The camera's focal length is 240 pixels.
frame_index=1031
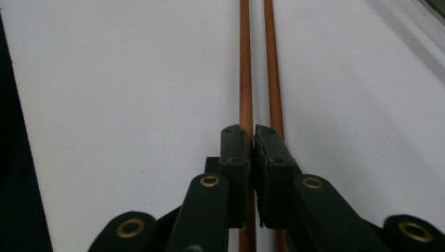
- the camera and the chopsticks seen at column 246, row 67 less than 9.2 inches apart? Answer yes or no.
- Yes.
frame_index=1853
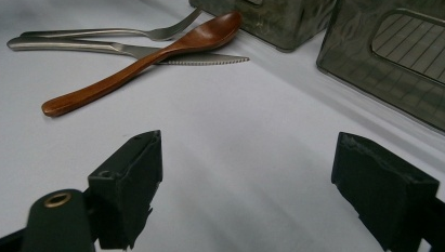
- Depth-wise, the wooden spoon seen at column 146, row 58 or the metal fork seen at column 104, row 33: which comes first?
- The wooden spoon.
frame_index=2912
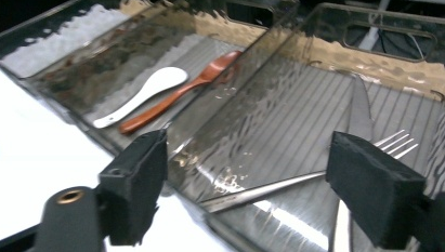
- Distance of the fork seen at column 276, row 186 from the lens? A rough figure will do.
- 8 inches.
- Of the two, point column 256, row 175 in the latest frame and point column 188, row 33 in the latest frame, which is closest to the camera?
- Point column 256, row 175 in the latest frame.
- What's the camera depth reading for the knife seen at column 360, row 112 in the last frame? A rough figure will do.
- 10 inches.
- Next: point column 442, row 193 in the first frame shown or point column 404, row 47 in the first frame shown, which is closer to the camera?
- Point column 442, row 193 in the first frame shown.
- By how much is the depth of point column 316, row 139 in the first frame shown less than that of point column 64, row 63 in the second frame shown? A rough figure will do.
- 3 inches.
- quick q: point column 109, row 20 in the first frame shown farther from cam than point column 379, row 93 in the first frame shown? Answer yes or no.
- Yes.
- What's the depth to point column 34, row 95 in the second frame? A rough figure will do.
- 7 inches.
